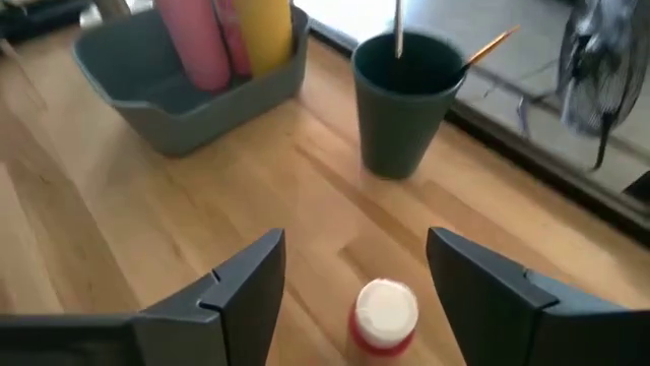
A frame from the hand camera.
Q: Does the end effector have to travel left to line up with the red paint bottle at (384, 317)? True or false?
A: false
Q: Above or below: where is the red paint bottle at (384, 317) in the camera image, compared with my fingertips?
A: below
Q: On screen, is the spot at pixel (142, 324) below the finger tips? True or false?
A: true
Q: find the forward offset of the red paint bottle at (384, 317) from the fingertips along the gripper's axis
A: about 1.6 cm
